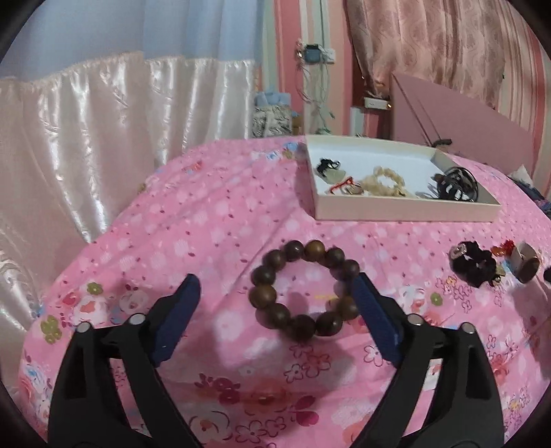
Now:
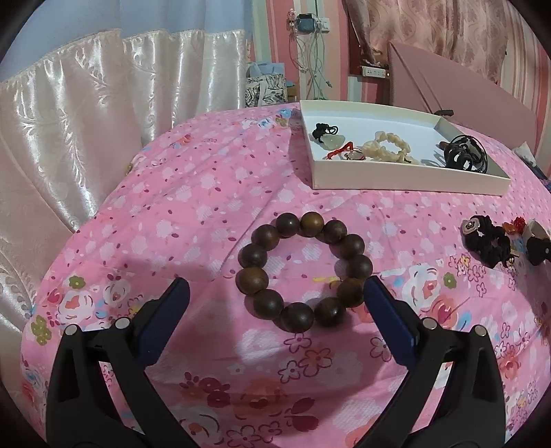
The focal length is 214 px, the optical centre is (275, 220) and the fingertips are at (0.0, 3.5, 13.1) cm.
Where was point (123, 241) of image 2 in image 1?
[142, 255]
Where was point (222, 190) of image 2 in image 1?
[234, 217]
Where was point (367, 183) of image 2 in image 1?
[364, 214]
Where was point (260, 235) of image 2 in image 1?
[270, 258]
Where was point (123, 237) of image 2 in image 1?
[142, 252]
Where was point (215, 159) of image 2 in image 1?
[227, 188]
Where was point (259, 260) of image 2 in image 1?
[270, 279]
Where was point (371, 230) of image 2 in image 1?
[366, 256]
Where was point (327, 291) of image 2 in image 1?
[327, 307]
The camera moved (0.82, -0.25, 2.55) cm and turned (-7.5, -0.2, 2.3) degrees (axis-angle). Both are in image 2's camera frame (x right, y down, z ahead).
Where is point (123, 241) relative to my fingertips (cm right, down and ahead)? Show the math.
In image 1: (142, 255)
Lens distortion: too large to triangulate
Depth by eye ≈ 15.0 cm
Right of the camera ≈ -13.1 cm
Down from the camera ≈ 1.8 cm
From the fingertips = (right, down, depth) − fingertips = (-13.1, 1.8, 15.0) − (0.0, 3.5, 13.1) = (-13.1, -1.7, 1.9) cm
Between the fingers? no
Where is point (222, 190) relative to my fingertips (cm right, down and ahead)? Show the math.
In image 1: (234, 217)
Lens distortion: too large to triangulate
Depth by eye ≈ 21.0 cm
Right of the camera ≈ -5.4 cm
Down from the camera ≈ -3.0 cm
From the fingertips = (right, down, depth) − fingertips = (-5.4, -3.0, 21.0) − (0.0, 3.5, 13.1) = (-5.4, -6.5, 7.9) cm
Between the fingers? no
